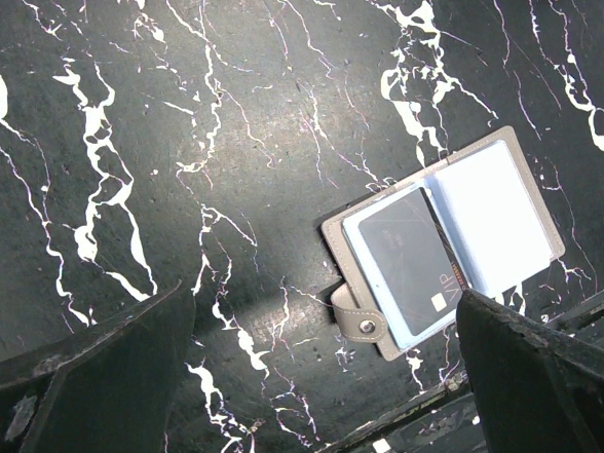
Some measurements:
Hey, can you tell whether the gripper is left or right of the card holder @ (363, 322) in this picture?
left
State whether the black credit card @ (402, 231) appears to the right or left of the fingertips in the image.
right
Considering only the image's vertical axis, to reach the card holder @ (363, 322), which way does the black credit card @ (402, 231) need to move?
down
